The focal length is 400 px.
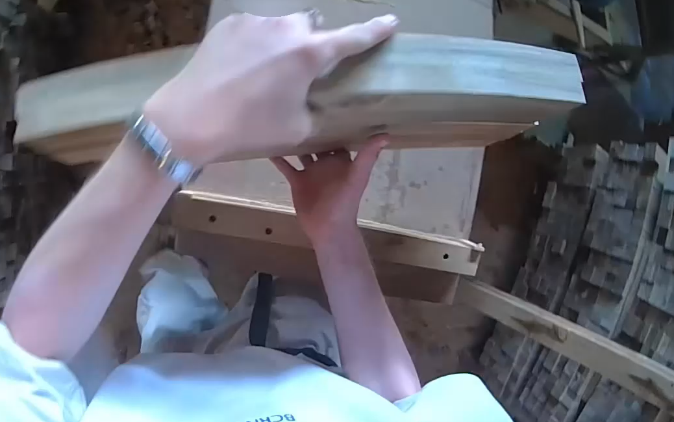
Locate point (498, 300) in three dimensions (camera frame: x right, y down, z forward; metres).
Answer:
(0.457, 0.230, 1.018)

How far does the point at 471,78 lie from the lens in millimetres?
278

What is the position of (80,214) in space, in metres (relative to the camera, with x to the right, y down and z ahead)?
(-0.148, 0.000, 0.198)

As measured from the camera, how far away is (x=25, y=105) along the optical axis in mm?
222

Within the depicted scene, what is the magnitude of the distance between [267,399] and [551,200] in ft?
4.236

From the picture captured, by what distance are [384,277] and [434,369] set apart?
110.0 cm

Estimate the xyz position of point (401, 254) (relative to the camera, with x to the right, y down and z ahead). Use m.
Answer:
(0.095, 0.061, 0.573)

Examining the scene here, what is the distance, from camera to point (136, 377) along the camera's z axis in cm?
33.1

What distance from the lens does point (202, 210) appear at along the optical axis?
1.642 ft

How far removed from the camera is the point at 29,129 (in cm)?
22.2

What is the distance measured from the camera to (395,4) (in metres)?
0.557

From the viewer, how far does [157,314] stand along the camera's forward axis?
0.662 m

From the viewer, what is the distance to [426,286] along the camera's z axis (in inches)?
24.29

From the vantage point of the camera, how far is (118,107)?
23.5cm
